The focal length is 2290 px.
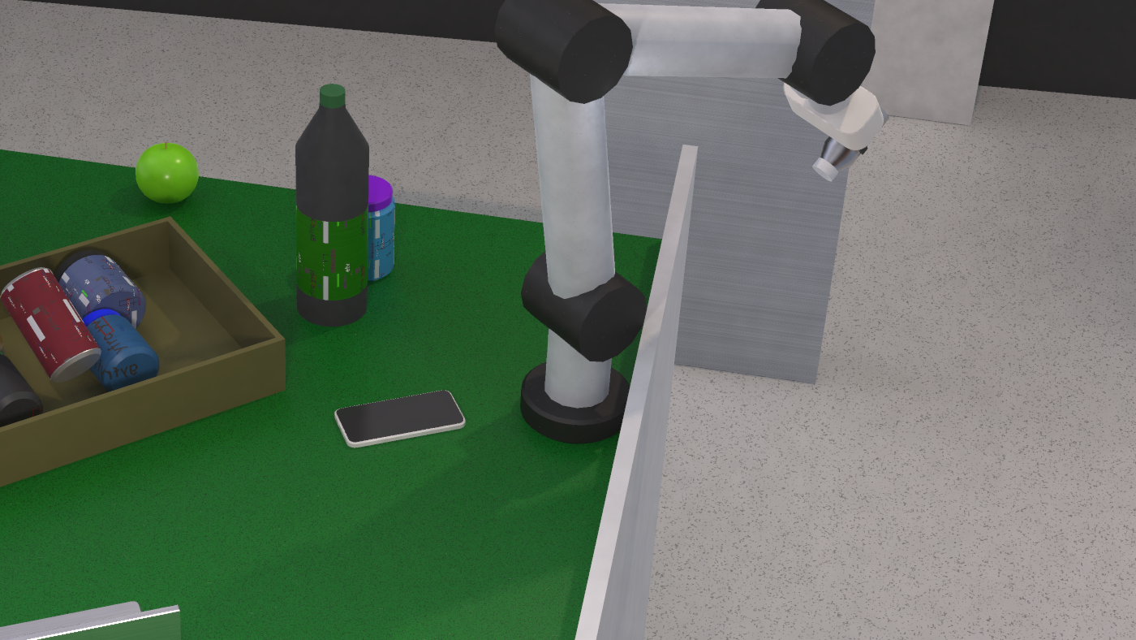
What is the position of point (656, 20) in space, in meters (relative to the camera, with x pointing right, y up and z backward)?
(0.094, 0.315, -2.413)

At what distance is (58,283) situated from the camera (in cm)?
265.5

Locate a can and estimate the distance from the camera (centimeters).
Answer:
(50, 324), 261.5 centimeters

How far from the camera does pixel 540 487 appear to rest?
260.9 cm

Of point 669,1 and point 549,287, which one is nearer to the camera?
point 549,287

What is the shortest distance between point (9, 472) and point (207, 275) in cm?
38.8

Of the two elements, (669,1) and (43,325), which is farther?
(669,1)

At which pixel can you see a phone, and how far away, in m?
(399, 418), 2.682 m

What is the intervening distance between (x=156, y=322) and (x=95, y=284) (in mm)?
109

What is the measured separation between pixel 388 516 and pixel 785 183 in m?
1.559

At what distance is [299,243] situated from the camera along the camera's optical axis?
279.1 cm

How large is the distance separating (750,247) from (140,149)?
138.3cm

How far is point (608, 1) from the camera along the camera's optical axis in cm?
378.2

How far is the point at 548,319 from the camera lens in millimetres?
2617

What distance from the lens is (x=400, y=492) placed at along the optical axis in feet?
8.485

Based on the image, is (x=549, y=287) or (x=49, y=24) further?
(x=49, y=24)

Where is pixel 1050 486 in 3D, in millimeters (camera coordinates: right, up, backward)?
(835, -289, -3964)

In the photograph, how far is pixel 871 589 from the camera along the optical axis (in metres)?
3.720

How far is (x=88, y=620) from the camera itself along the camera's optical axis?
7.779ft
